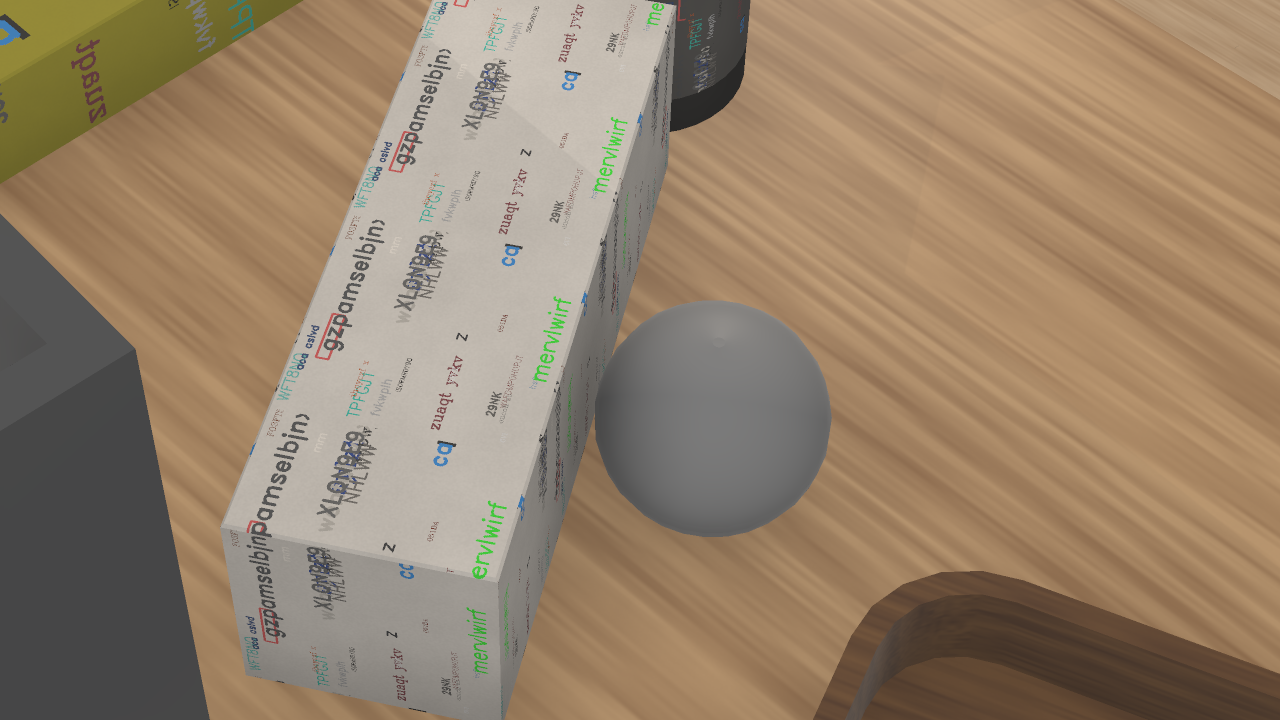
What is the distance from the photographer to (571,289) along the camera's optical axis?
0.68m

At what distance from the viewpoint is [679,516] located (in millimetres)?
683

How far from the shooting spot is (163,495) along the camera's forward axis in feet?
1.66

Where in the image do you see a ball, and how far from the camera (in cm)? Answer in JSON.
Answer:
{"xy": [712, 418], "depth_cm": 66.8}

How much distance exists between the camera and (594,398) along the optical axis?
2.415ft

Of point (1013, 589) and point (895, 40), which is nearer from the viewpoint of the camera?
point (1013, 589)

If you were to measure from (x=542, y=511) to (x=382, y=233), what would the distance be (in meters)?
0.09

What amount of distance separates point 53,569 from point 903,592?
0.25 m

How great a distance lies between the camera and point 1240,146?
823 millimetres

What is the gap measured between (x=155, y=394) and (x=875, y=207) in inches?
9.26

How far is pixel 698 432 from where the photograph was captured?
669 mm

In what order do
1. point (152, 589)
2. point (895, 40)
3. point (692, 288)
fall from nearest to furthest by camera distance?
point (152, 589) → point (692, 288) → point (895, 40)

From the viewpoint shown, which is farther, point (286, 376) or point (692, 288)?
point (692, 288)

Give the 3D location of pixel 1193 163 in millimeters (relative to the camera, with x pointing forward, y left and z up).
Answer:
(817, -182, 65)

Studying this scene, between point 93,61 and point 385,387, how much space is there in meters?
0.20

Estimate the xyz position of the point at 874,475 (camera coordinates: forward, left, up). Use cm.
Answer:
(73.2, -6.9, -3.4)

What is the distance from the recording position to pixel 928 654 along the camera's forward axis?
686 millimetres

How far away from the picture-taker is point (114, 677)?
1.758 feet
